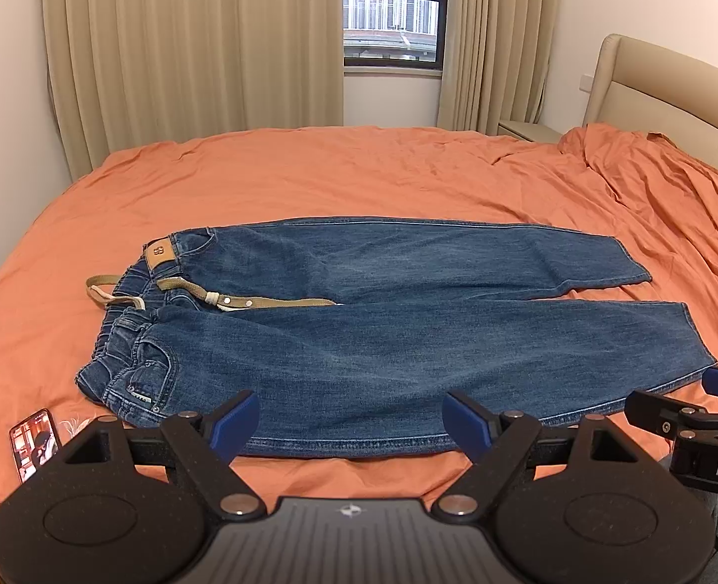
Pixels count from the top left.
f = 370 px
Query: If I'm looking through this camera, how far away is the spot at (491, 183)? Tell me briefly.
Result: Around 80.9 cm.
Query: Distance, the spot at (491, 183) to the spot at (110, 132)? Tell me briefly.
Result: Roughly 136.8 cm.
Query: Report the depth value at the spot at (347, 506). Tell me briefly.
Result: Roughly 5.9 cm from the viewpoint.
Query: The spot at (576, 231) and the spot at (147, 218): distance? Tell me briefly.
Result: Roughly 85.8 cm in a straight line.
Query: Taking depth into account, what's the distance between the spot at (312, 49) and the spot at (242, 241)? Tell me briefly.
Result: approx 110.3 cm
